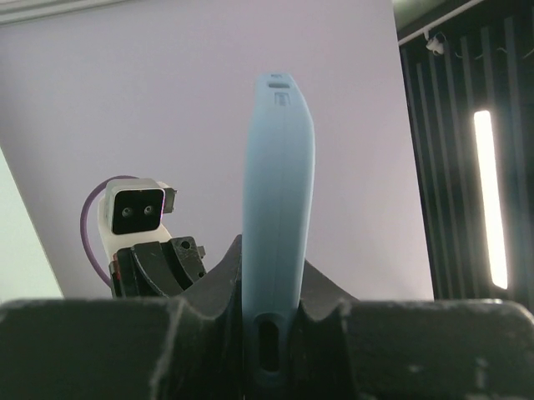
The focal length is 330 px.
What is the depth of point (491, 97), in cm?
180.6
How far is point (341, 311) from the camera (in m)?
0.034
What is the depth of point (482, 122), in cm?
191.8
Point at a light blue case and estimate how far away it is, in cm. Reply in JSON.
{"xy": [280, 147], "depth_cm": 6.6}
